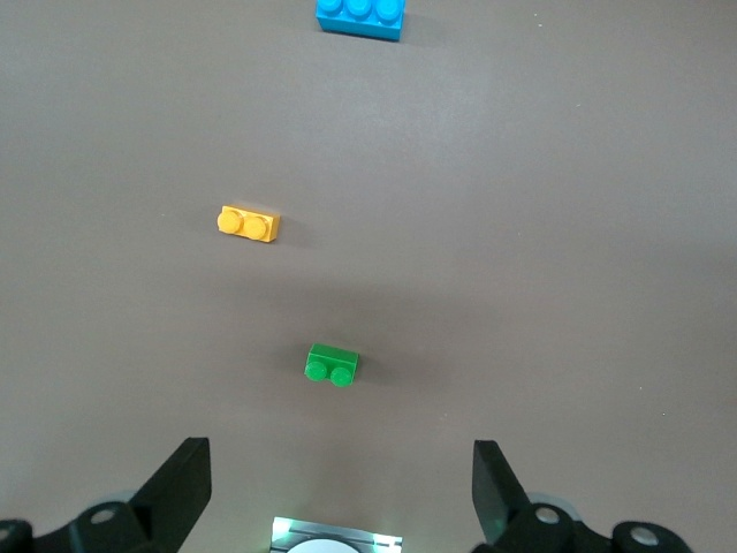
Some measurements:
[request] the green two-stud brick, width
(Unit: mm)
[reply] In reality, the green two-stud brick is 42 millimeters wide.
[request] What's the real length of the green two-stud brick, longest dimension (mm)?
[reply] The longest measurement of the green two-stud brick is around 61 millimeters.
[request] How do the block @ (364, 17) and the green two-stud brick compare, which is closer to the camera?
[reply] Of the block @ (364, 17) and the green two-stud brick, the lower depth value goes to the block.
